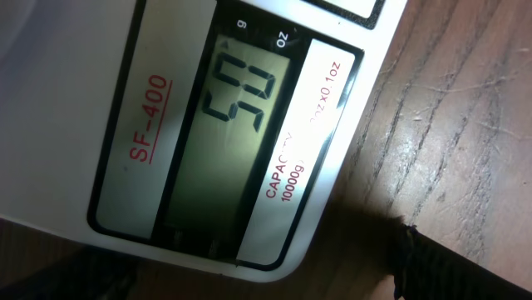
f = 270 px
1. side-to-side offset of the scale near column 184, row 103 from fingertips
In centimetres, please. Answer in a sentence.
The side-to-side move that centers the gripper on the scale near column 184, row 103 is 2.1 cm to the left.
2. I'm the arm. In my wrist camera, how far is the scale near column 184, row 103 above or below where I'm pointing? In centimetres, please. Answer in a sentence.
To line the gripper up with the scale near column 184, row 103 in its own frame, it must move 5.2 cm up.
3. How far is the scale near column 184, row 103 from where the picture was taken? In centimetres, please. Answer in a sentence.
The range from the camera to the scale near column 184, row 103 is 7.0 cm.
